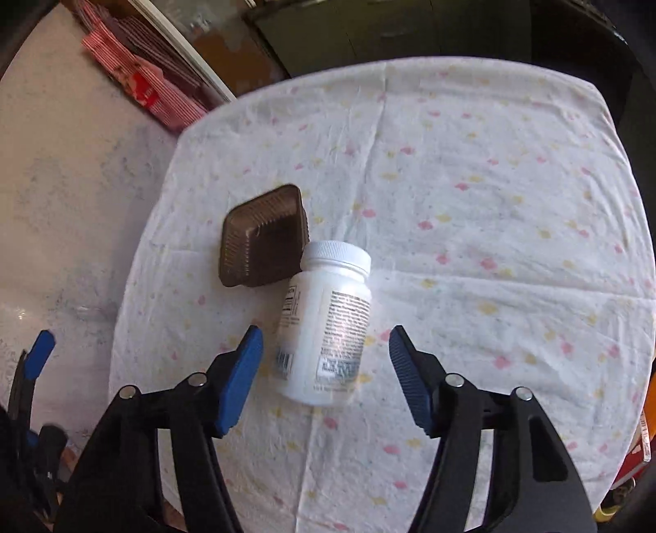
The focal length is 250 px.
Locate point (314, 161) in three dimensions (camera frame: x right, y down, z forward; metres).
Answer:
(-0.010, -0.095, 0.211)

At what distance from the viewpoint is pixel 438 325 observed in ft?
0.426

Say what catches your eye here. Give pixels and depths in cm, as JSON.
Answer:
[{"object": "white pill bottle", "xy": [326, 324], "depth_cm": 11.1}, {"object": "flowered tablecloth", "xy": [472, 213], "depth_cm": 14.2}, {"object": "brown plastic tray", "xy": [265, 242], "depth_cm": 19.7}]

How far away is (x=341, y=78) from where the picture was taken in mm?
220

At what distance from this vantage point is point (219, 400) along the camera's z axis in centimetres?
6.8

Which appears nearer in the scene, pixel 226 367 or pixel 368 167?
pixel 226 367

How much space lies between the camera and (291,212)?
19.0 cm

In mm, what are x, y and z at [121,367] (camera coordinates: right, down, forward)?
(-276, 135, 238)

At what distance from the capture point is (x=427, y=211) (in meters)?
0.155

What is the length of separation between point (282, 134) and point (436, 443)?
0.303m

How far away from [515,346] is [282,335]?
5.06 inches

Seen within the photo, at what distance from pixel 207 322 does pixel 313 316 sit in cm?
13.1

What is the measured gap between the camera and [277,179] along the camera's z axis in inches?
8.72

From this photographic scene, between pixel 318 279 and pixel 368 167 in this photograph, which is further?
pixel 368 167

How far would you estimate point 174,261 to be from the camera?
0.247 m

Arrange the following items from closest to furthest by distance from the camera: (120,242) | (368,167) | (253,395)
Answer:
1. (253,395)
2. (368,167)
3. (120,242)

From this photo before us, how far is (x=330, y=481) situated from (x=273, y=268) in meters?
0.156

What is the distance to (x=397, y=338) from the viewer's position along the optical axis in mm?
105
